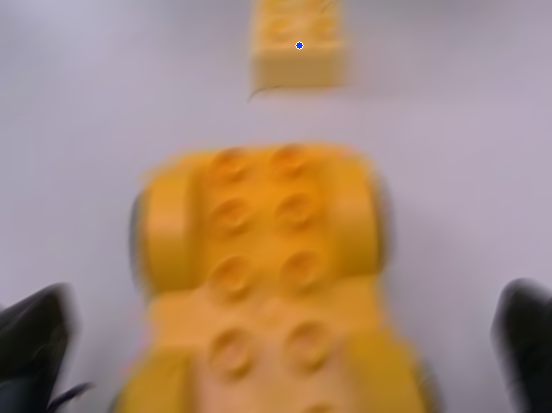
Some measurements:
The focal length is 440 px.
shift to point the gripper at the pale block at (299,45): right: 0.5cm and up: 3.7cm
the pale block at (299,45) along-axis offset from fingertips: 8.7cm
